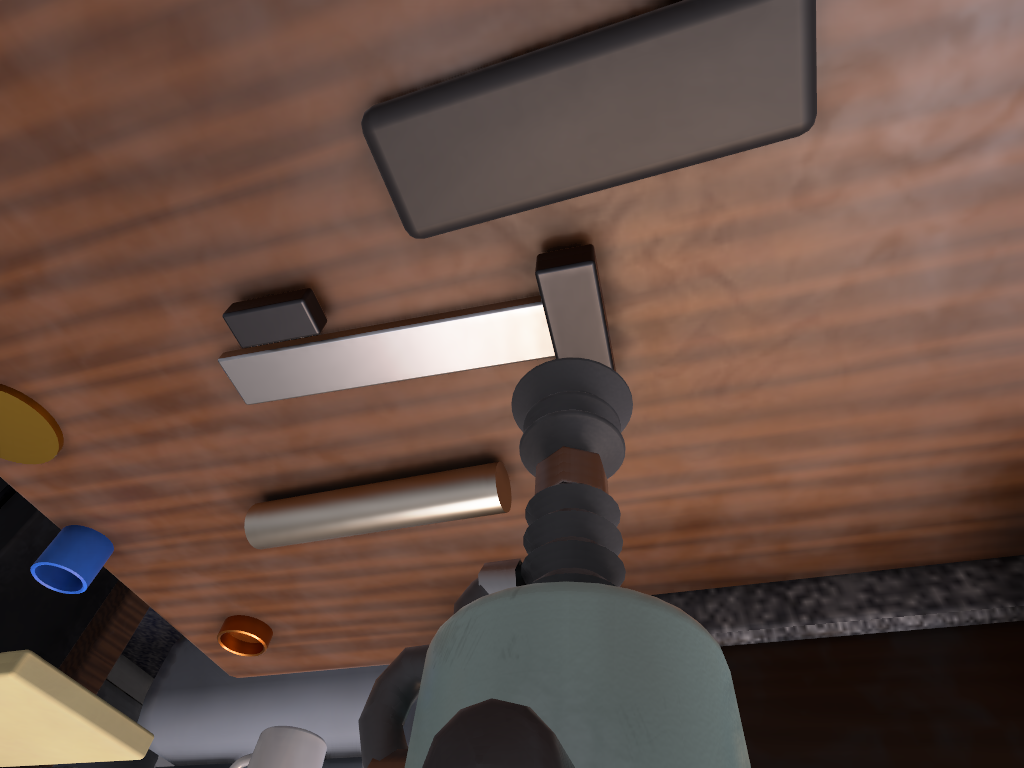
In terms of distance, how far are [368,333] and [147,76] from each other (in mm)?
147

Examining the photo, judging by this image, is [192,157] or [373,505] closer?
[192,157]

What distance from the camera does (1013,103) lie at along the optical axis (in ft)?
0.788

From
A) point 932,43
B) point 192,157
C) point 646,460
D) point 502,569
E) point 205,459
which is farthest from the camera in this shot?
point 205,459

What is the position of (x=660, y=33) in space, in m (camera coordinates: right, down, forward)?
(0.054, -0.128, 0.219)

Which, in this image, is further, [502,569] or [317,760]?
[317,760]

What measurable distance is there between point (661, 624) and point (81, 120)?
0.329 meters

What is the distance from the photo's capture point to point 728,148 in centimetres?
24.2

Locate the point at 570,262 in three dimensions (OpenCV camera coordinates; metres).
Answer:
(0.027, -0.055, 0.273)

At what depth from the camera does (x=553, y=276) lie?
0.275 meters

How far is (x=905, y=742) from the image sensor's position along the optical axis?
352 mm

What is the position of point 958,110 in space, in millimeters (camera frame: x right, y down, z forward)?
(181, -111, 243)

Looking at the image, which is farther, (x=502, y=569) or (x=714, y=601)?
(x=714, y=601)

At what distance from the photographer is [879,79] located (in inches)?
9.39

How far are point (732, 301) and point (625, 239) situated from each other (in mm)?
65

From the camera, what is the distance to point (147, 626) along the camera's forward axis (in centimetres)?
204.8

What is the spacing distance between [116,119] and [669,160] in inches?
9.68

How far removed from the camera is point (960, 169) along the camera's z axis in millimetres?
257

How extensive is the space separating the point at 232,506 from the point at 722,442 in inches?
13.46

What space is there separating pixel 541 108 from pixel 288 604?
0.451m

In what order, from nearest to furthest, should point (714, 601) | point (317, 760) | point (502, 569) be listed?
point (502, 569) < point (714, 601) < point (317, 760)

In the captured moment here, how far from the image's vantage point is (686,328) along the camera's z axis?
1.034 ft

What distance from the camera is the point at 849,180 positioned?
263 millimetres
